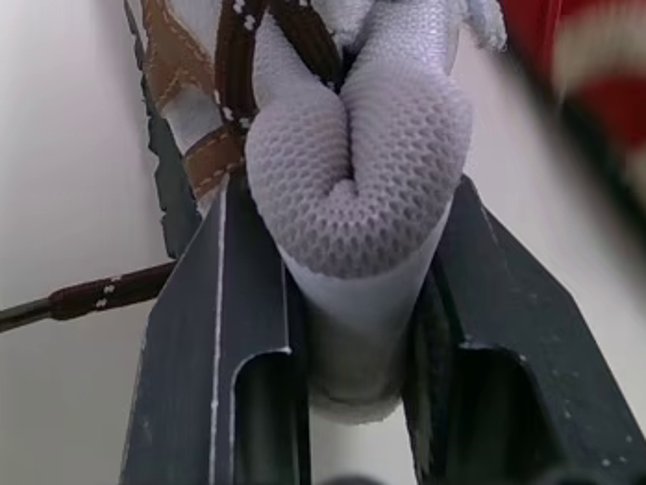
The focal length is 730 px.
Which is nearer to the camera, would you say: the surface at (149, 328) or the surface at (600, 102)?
the surface at (149, 328)

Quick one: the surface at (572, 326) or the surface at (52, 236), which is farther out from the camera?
the surface at (52, 236)

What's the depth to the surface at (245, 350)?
62 mm

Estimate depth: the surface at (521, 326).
66 mm

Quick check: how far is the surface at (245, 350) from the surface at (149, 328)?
10 mm

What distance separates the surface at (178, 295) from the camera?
68 mm

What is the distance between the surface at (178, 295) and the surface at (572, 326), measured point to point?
36 mm

